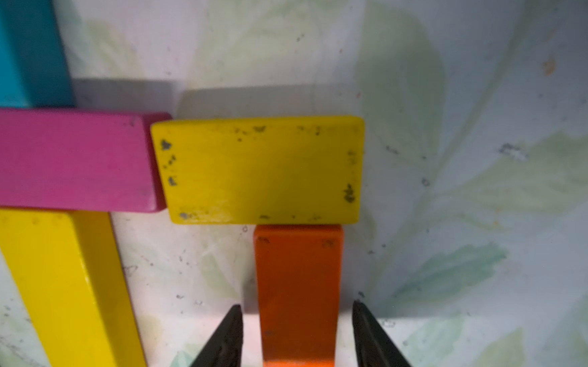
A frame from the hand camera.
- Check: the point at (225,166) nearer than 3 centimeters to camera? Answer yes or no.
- no
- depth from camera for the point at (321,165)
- 6.4 centimeters
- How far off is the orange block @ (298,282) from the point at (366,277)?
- 3.3 centimeters
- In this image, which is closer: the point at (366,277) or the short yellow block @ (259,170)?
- the short yellow block @ (259,170)
